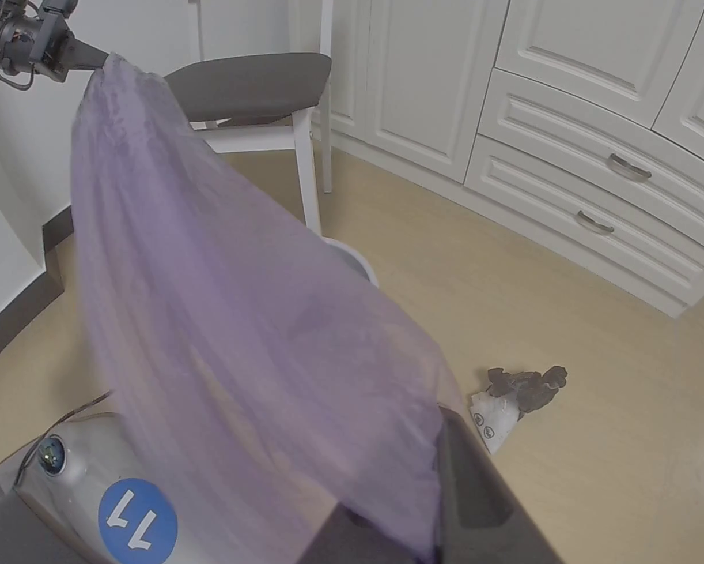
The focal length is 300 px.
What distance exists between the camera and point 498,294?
2.252ft

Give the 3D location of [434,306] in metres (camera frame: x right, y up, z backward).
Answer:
(0.191, -0.059, -0.678)

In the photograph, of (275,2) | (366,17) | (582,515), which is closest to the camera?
(582,515)

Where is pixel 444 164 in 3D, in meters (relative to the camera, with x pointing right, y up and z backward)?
(0.276, 0.362, -0.846)

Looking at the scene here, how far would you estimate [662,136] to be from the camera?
14.52 inches

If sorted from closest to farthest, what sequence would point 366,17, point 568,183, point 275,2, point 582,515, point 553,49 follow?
point 582,515, point 553,49, point 568,183, point 366,17, point 275,2

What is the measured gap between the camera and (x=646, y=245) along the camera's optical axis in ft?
1.723

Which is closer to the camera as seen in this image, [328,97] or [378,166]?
[328,97]

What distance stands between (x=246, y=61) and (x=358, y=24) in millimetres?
411

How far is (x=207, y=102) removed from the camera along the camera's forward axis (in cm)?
39.3

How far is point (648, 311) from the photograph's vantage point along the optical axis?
602 mm

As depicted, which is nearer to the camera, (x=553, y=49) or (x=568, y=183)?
(x=553, y=49)

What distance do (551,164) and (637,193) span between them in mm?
230

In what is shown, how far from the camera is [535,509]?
1.282 feet

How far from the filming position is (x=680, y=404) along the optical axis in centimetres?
42.8

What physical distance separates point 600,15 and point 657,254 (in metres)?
0.605

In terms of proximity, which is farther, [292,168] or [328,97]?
[292,168]

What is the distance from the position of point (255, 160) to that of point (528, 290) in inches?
42.29

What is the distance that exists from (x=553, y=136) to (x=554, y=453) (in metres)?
0.706

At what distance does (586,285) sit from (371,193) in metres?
0.730

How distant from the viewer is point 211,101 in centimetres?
39.4

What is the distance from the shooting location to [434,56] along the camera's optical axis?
2.096ft

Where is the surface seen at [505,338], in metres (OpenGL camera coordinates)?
(0.340, -0.133, -0.611)
